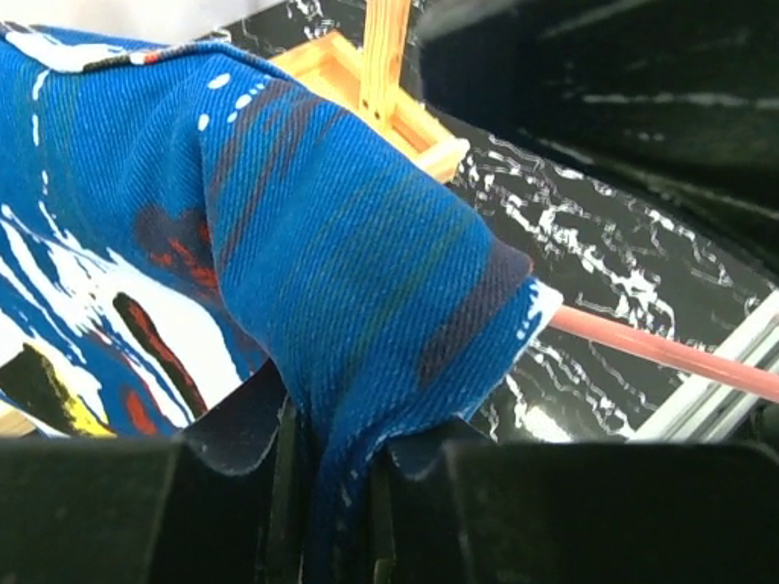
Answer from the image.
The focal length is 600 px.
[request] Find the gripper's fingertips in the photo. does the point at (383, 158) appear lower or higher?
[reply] higher
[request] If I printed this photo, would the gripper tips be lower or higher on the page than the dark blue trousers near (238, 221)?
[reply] lower
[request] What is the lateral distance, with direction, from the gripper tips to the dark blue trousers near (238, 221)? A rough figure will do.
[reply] 17 millimetres left
